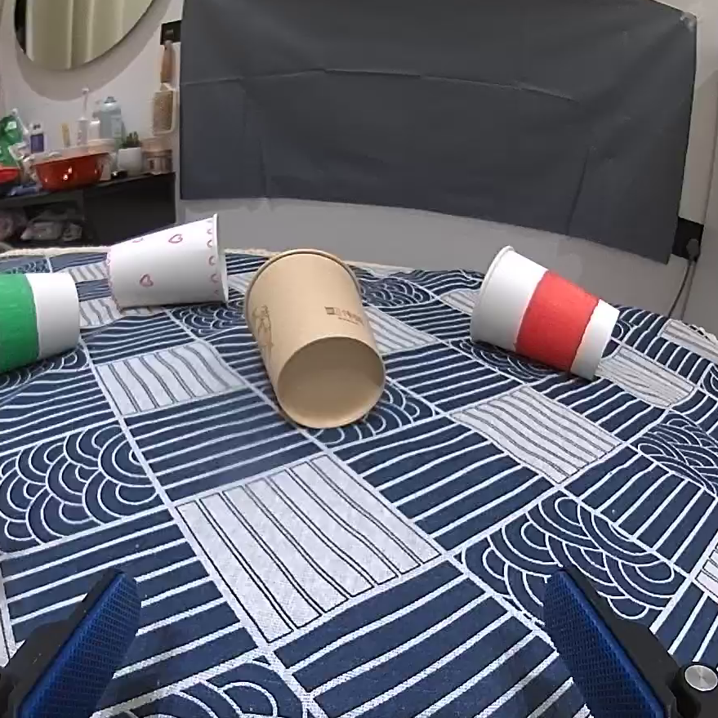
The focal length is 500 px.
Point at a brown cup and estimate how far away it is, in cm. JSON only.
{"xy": [306, 317], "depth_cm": 22.1}
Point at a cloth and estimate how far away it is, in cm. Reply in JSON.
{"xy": [343, 715], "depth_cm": 11.8}
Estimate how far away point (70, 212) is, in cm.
93.6
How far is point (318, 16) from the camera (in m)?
0.802
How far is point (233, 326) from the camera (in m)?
0.334
